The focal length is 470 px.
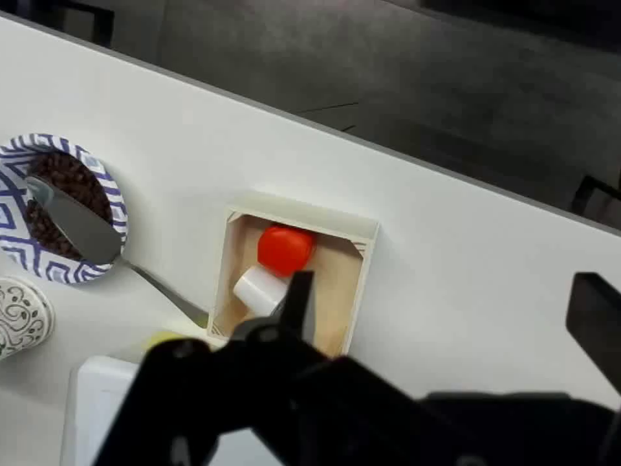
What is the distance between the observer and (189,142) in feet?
1.577

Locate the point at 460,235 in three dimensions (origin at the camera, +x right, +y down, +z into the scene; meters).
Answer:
(0.142, 0.003, 0.439)

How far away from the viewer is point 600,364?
0.133 m

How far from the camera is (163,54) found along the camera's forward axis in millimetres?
1421

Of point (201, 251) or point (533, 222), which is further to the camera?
point (201, 251)

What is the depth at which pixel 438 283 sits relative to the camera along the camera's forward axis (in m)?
0.457

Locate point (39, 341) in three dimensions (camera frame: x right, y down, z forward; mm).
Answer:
(-314, 127, 584)

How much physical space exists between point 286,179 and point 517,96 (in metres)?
0.981

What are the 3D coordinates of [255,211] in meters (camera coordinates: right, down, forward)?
(-0.047, -0.018, 0.420)

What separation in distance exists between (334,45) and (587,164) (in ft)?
2.457

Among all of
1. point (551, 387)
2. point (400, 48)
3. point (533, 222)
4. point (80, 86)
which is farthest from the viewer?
point (400, 48)

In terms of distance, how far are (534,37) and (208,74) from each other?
893 millimetres

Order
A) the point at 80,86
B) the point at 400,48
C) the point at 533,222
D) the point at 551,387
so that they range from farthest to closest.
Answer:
1. the point at 400,48
2. the point at 80,86
3. the point at 551,387
4. the point at 533,222

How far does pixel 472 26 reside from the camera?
3.910ft

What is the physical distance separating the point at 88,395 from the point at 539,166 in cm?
119.1

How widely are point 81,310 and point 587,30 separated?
123.2 cm

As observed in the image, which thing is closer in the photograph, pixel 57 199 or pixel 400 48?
pixel 57 199

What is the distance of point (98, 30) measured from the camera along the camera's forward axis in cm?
133.6

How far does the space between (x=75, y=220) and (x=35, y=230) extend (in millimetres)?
75

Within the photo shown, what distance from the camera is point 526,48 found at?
117.1 centimetres

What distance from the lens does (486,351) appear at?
462mm

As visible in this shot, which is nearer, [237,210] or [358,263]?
[237,210]

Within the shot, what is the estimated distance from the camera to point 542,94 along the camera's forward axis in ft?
3.905
